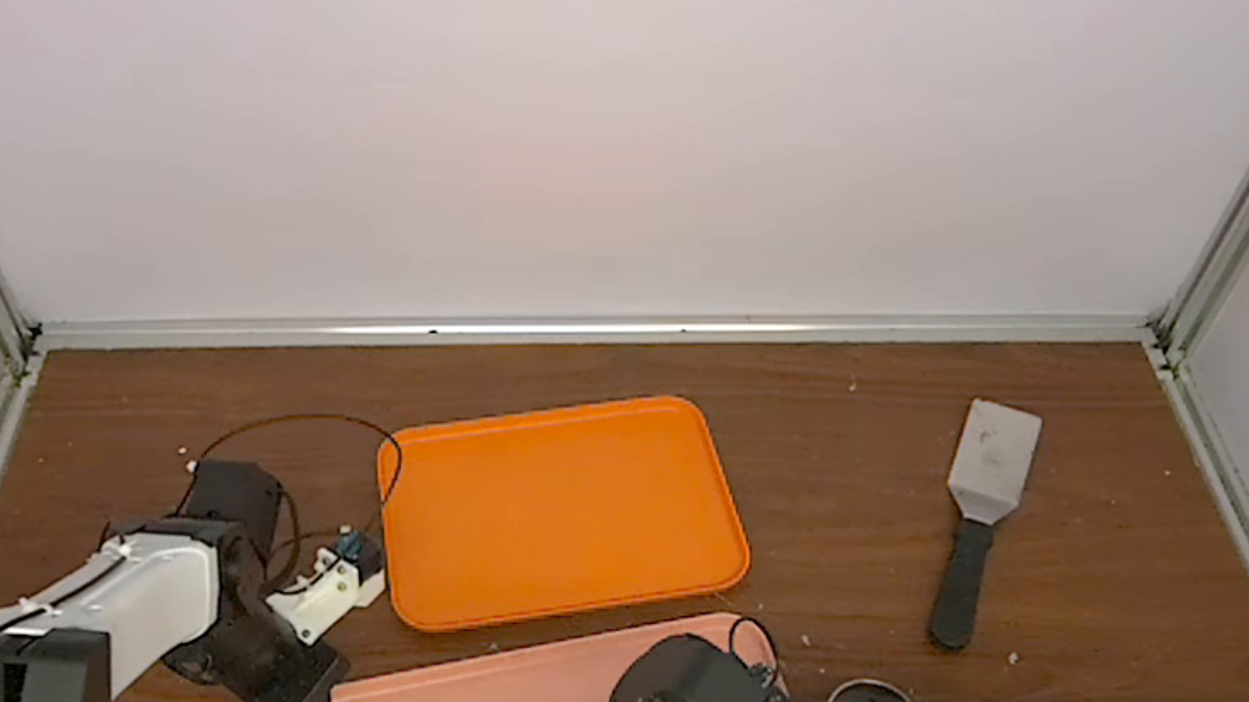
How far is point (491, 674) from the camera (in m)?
0.98
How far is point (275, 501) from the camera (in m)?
0.86
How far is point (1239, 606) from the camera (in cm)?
106.9
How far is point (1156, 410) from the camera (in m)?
1.19
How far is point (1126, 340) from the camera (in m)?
1.26
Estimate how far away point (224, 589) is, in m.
0.73
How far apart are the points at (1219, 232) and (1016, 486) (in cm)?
31.9
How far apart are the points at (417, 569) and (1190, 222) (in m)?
0.80
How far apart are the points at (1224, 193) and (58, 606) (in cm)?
108.4
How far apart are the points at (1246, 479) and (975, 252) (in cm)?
33.9
